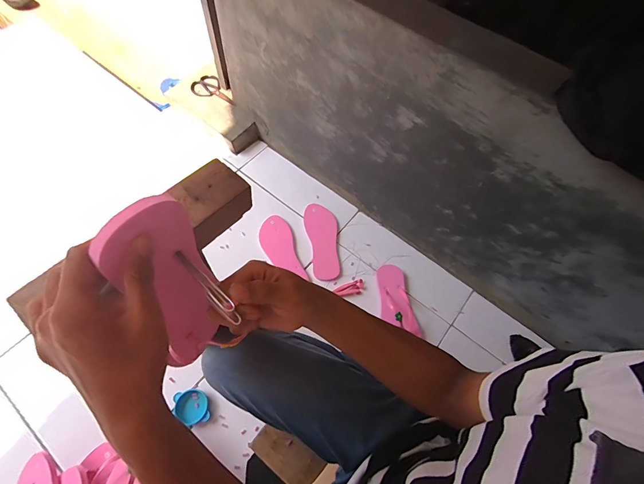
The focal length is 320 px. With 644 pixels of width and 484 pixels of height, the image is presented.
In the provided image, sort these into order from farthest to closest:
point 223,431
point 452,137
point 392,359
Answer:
1. point 223,431
2. point 452,137
3. point 392,359

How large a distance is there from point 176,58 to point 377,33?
1151 mm

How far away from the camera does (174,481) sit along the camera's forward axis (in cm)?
24.0

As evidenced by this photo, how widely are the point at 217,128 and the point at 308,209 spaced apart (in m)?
0.418

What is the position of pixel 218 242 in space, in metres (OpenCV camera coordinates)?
(-0.289, 0.001, 0.901)

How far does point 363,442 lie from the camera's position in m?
0.464

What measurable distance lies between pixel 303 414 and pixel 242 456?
0.336m

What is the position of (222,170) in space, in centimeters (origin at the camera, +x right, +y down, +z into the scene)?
(-10.4, -7.5, 33.7)

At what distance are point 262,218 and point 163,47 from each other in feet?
3.370

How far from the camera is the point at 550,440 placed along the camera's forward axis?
22.8 cm

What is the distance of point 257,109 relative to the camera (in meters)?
1.004

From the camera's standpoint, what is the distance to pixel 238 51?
0.877 metres

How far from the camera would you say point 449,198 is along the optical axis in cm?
72.6

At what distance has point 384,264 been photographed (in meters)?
0.894

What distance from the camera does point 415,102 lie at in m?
0.627

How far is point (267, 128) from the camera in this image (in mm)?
1035

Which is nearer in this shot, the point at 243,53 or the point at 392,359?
the point at 392,359

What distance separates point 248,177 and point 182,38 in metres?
0.839

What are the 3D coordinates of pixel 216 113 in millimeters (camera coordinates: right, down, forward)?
(-352, -429, 1076)

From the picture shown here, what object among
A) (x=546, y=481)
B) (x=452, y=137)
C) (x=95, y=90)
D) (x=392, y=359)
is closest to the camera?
(x=546, y=481)

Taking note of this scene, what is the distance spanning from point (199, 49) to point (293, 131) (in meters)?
0.752

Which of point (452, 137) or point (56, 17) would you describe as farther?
point (56, 17)

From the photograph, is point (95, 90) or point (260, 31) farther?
point (95, 90)
